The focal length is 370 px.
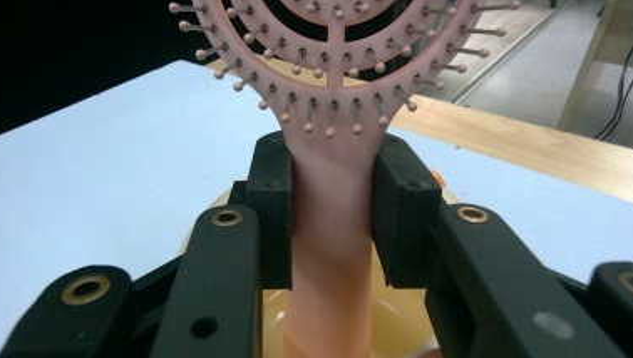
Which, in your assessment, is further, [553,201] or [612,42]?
[612,42]

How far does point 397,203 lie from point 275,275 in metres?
0.032

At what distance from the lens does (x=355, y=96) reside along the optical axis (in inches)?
3.39

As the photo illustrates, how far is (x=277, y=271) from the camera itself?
0.268 feet

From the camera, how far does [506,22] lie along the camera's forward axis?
2493 mm

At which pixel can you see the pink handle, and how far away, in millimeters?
(332, 221), 96 millimeters

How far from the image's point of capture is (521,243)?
0.222 ft

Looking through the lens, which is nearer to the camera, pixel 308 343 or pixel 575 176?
pixel 308 343

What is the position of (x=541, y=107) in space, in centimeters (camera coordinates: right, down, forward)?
(99.1, -31.4, 162.6)

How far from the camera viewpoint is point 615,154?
12.23 inches

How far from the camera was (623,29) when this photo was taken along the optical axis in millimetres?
1094

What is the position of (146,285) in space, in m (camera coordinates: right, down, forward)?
(-0.031, 0.020, 0.066)

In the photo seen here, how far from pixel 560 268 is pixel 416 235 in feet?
0.578

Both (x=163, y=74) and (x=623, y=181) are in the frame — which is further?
(x=163, y=74)

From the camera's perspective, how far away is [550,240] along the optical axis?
225 millimetres

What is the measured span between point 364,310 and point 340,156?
4.7cm

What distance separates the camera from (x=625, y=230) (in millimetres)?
227

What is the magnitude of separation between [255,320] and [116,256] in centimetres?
22.7
